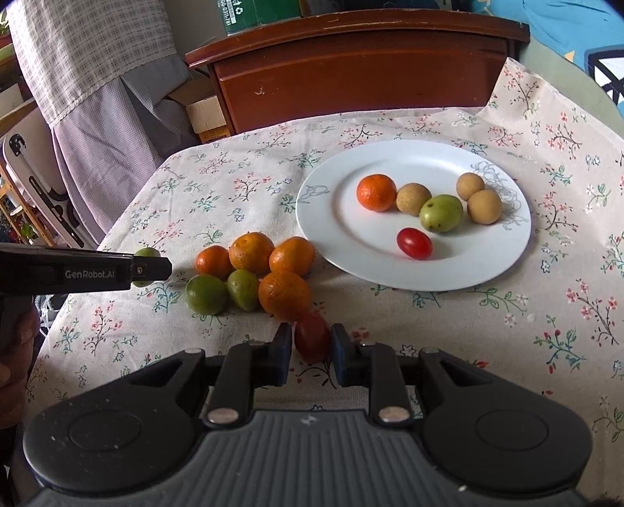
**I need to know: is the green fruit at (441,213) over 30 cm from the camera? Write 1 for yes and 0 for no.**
0

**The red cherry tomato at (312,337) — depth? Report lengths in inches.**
It's 5.3 in away.

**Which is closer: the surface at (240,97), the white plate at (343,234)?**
The closer one is the white plate at (343,234).

